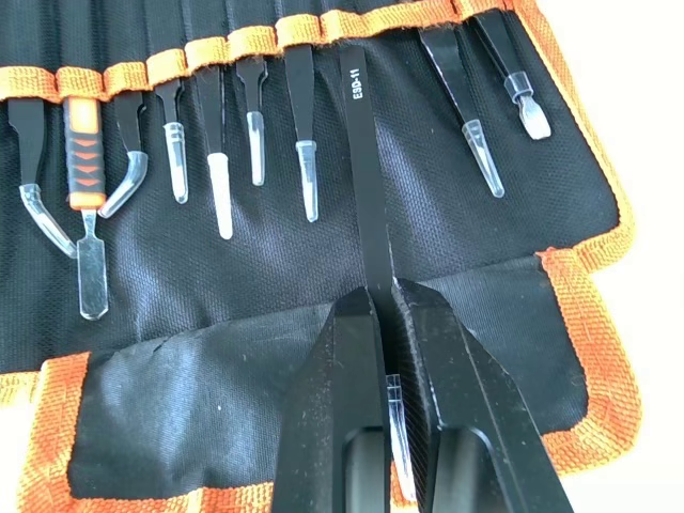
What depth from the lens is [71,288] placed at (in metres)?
0.123

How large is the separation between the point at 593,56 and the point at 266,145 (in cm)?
11.1

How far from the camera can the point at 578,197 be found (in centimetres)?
12.2

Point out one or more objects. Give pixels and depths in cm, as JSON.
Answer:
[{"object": "straight black tweezers", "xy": [363, 182], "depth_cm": 10.9}]

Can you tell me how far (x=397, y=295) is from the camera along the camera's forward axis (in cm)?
9.0

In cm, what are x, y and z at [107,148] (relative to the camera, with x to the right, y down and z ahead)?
(-7.5, -3.5, 13.5)

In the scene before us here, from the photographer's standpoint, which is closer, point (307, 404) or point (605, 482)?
point (307, 404)

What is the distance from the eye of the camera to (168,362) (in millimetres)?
114

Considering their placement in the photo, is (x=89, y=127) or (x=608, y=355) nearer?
(x=608, y=355)

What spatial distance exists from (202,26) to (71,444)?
0.132m

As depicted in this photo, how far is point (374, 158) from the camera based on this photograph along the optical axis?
111 mm

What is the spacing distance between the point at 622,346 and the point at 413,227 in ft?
0.199

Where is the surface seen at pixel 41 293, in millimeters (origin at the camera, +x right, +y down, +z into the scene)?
(-87, 11, 120)

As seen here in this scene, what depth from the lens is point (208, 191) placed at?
131 mm

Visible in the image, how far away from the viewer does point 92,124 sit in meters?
0.134

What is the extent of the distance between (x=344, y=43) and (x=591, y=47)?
81 millimetres

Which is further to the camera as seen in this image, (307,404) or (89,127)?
(89,127)

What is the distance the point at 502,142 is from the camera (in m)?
0.131
